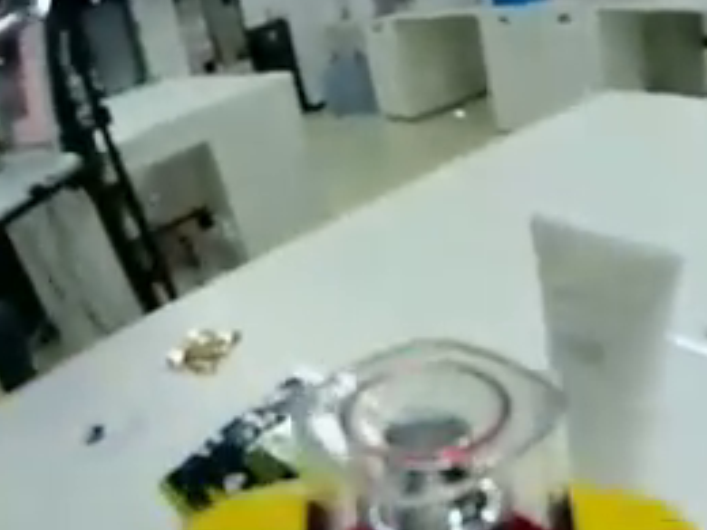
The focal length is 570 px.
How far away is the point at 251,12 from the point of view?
4682 millimetres

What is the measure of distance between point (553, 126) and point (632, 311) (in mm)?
765

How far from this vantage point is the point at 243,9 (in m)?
4.757

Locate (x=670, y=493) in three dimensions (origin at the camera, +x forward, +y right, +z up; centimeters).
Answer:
(26.9, 17.4, -13.4)

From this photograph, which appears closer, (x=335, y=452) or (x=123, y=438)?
(x=335, y=452)

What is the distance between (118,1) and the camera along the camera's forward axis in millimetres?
4974

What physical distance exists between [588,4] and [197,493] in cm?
262.9

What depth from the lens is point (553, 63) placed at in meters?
2.524

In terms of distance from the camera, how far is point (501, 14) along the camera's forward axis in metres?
2.676

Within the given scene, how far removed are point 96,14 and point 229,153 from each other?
4.139 m

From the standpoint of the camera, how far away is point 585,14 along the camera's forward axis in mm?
2229

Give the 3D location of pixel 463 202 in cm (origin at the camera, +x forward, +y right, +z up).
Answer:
(67.7, 13.2, 7.6)

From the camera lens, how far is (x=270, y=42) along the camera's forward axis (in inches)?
177.72

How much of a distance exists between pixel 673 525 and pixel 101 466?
44.7 centimetres

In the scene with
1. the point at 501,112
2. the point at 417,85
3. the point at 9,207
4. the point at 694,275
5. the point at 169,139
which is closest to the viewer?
the point at 694,275

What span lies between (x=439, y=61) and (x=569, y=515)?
3.873 m

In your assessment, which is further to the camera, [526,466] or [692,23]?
[692,23]

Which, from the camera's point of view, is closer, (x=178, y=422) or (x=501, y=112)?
(x=178, y=422)

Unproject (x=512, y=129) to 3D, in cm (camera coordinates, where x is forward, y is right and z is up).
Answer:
(296.9, 85.9, 74.5)

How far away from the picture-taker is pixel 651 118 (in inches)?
30.76

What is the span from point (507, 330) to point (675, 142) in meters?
0.444

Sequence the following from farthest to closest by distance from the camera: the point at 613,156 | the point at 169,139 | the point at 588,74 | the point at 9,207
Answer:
the point at 588,74 → the point at 169,139 → the point at 613,156 → the point at 9,207

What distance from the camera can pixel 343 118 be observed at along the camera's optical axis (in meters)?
4.346
